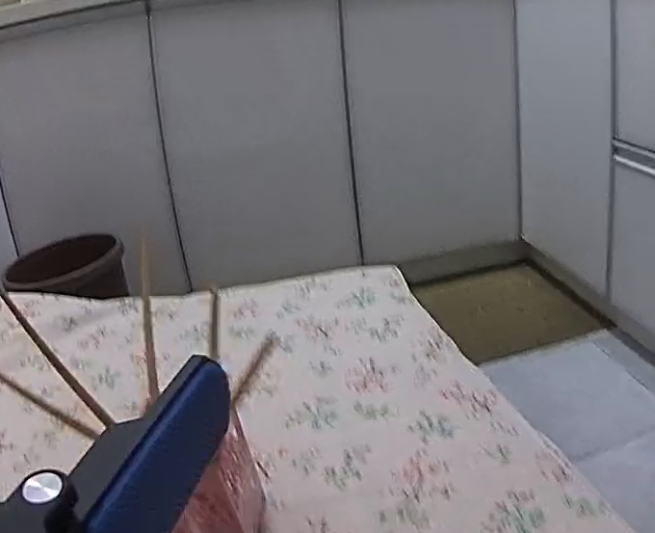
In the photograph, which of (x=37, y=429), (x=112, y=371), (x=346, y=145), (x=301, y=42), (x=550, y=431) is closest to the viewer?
(x=37, y=429)

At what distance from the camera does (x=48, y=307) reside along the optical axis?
2.399 ft

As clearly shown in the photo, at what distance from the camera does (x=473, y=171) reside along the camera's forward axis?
132.7 centimetres

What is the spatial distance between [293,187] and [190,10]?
0.434 m

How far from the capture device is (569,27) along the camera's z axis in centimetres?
99.3

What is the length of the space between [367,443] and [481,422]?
3.91 inches

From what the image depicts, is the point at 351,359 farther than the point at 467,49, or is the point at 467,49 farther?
the point at 467,49

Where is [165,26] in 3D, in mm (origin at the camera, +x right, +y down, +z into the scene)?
(-347, -463, 1102)

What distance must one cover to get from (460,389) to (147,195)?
2.932 ft

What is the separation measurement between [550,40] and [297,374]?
0.873 meters

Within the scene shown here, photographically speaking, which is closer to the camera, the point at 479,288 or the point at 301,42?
the point at 301,42

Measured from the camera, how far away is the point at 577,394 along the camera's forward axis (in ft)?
3.145

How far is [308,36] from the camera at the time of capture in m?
1.155

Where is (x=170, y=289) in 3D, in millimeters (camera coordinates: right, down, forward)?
(-358, 57, 1313)

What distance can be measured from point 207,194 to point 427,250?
52.5 cm

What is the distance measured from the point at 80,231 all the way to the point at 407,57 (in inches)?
31.83

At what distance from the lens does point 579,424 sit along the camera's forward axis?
0.888 meters

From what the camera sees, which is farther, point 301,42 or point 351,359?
point 301,42

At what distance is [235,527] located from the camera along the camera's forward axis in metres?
0.378

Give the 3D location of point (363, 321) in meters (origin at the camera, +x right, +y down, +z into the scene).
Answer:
(0.040, 0.062, 0.678)

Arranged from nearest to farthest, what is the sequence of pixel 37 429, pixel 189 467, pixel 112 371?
pixel 189 467 → pixel 37 429 → pixel 112 371

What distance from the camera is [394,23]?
1.170 meters

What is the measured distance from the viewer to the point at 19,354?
658 mm
